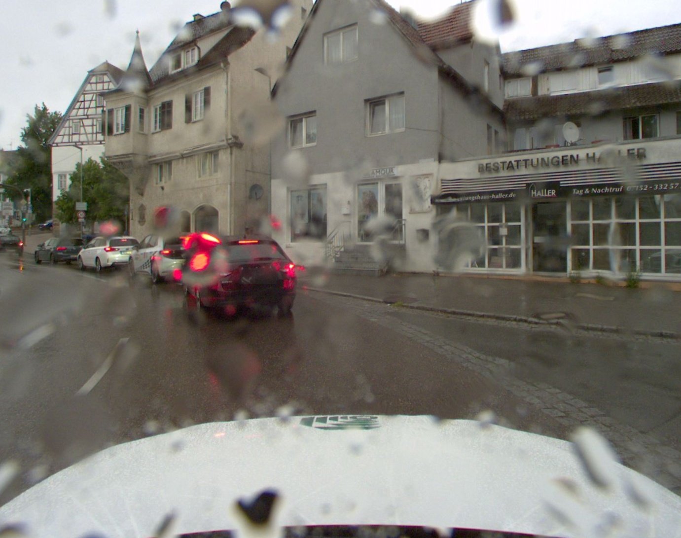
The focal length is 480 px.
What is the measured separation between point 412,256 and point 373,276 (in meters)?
2.00

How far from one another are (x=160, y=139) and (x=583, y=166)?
20.5m

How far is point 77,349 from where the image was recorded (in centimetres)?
664

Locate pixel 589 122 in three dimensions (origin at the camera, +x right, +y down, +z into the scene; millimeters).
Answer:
(11478, -6737, 21857)

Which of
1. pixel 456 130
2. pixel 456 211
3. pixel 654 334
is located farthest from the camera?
pixel 456 130

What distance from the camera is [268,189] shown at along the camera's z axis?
23780 mm

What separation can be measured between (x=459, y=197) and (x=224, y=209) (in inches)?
461

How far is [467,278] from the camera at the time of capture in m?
14.1

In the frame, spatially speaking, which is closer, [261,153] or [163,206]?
[261,153]

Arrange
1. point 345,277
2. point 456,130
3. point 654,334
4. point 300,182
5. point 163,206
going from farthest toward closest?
point 163,206 → point 300,182 → point 456,130 → point 345,277 → point 654,334

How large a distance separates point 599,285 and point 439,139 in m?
6.51

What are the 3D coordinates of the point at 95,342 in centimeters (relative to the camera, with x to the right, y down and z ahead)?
(-353, 104, 694)

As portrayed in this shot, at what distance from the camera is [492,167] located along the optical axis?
1461cm

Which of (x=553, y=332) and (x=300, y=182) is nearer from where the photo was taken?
(x=553, y=332)

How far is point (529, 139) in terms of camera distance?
23.2 meters

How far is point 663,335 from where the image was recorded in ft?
23.9

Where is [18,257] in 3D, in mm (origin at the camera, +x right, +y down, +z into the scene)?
(-21853, -855, 32178)

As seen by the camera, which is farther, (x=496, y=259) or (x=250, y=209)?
(x=250, y=209)

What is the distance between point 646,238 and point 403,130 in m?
8.01

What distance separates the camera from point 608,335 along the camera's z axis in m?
7.42

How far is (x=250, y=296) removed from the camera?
8229 millimetres

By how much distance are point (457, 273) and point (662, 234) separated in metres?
5.37

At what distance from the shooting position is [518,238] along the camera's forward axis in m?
14.8
